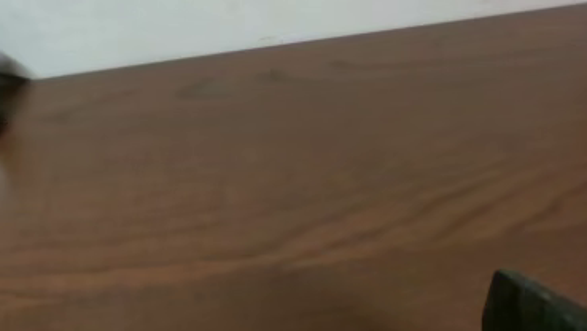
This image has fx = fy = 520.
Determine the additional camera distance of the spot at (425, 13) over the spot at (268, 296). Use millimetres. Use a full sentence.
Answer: Along the viewing axis, the spot at (425, 13) lies beyond the spot at (268, 296) by 316 millimetres.
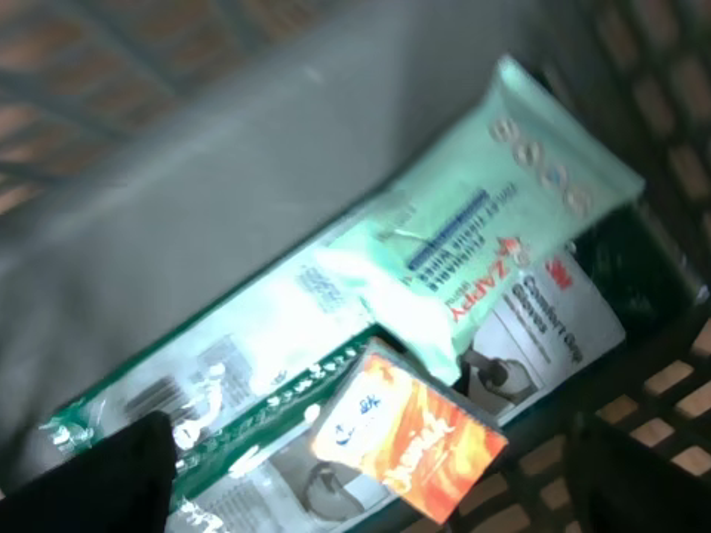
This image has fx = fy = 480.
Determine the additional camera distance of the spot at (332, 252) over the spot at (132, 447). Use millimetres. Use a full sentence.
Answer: Along the viewing axis, the spot at (332, 252) lies beyond the spot at (132, 447) by 141 millimetres.
